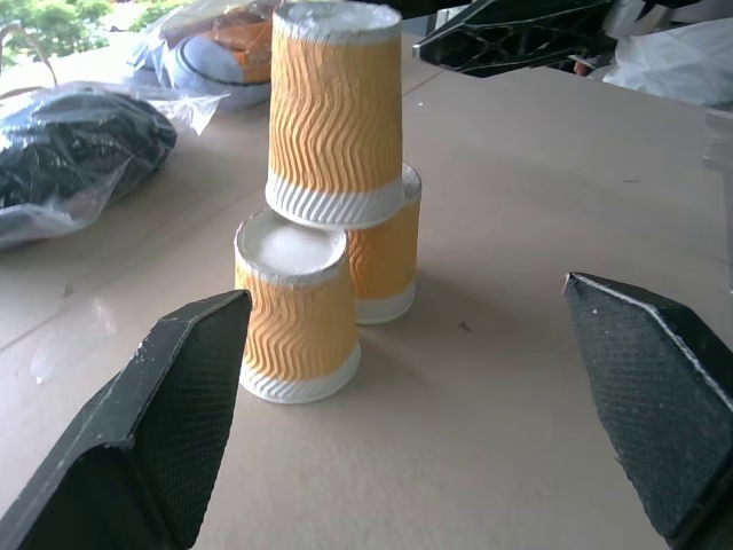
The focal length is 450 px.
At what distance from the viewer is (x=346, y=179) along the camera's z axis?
0.195m

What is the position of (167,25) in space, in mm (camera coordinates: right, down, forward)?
(-203, -258, 462)

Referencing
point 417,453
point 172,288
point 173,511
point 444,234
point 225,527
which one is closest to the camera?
point 173,511

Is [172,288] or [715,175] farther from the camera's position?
[715,175]

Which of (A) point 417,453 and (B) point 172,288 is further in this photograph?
(B) point 172,288

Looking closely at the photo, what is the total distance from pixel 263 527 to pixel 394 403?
0.086 metres

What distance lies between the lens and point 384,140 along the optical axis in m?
0.196

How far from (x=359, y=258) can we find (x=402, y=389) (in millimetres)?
76

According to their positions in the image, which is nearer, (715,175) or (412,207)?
(412,207)

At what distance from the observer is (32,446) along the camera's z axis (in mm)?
203

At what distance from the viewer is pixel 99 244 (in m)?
0.312

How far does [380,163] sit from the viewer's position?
200 mm

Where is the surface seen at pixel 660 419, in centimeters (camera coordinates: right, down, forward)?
(4.4, 2.1, 6.8)

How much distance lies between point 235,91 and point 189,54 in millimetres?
52

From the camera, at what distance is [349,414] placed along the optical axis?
0.764 feet

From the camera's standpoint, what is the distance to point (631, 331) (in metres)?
0.074

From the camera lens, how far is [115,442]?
5.5 centimetres

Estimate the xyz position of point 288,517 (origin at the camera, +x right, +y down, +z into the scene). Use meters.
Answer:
(-0.033, 0.103, 0.193)

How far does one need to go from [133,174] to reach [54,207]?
75 mm

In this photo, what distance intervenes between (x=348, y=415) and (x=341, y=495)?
0.040 meters

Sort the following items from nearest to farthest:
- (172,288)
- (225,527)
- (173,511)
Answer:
1. (173,511)
2. (225,527)
3. (172,288)

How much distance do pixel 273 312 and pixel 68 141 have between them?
0.667 ft

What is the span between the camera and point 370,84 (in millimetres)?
179
